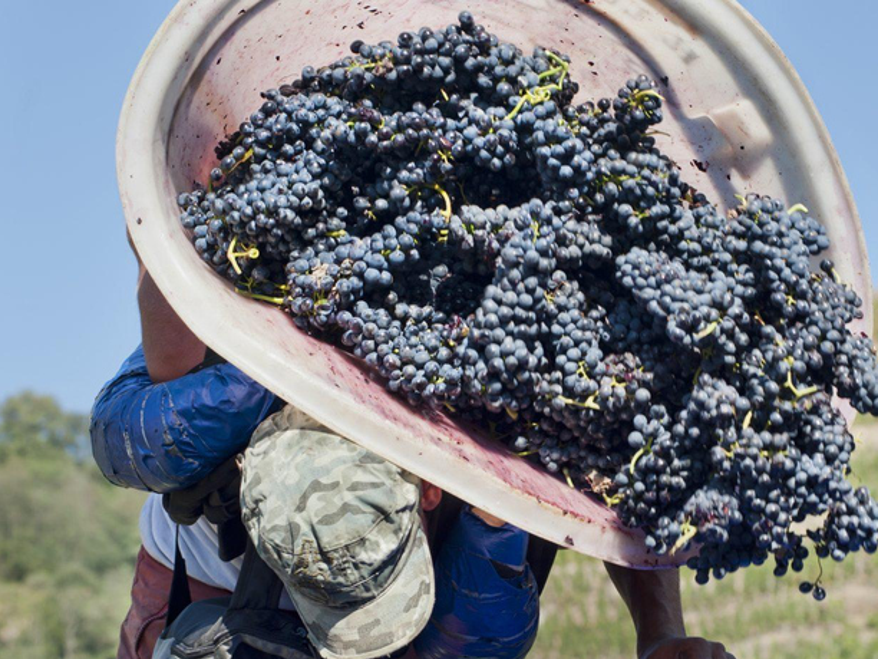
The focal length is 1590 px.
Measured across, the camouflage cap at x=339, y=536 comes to 0.15m.
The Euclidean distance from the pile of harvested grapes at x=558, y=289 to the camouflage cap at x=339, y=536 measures 0.29m.
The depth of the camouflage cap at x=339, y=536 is 1.39m.
